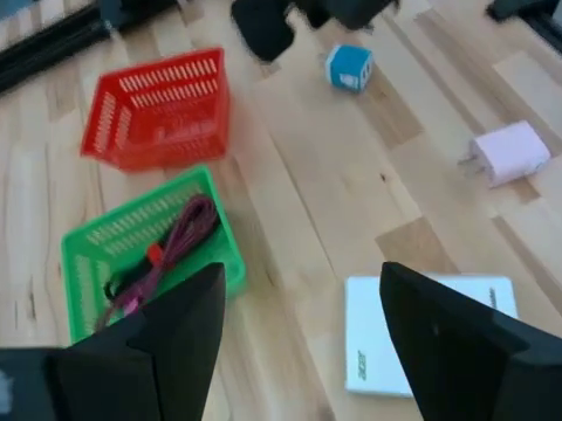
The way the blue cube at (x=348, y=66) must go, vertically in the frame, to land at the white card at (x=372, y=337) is down.
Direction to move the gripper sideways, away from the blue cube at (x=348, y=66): left.
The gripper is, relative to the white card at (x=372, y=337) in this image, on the left.
